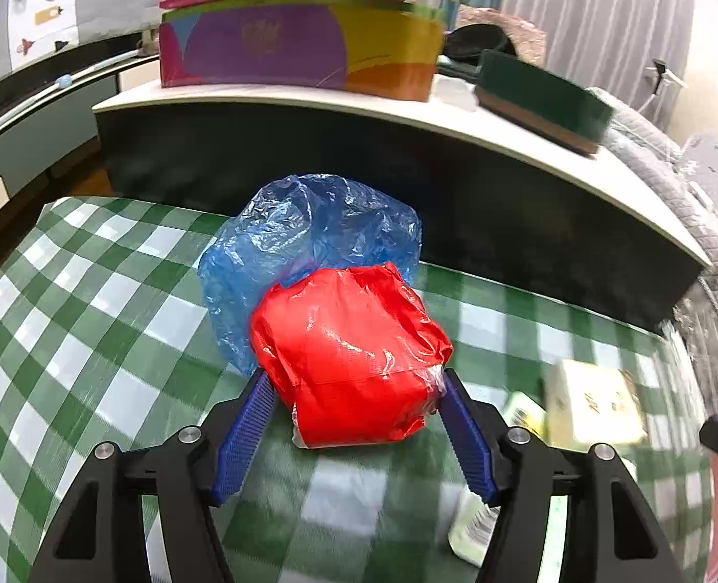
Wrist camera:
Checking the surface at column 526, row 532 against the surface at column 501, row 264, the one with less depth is the surface at column 526, row 532.
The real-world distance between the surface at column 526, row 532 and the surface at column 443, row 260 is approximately 0.191m.
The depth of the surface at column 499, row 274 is 0.213m.
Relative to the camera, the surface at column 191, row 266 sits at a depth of 0.190m.
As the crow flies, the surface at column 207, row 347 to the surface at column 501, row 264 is 0.196m.
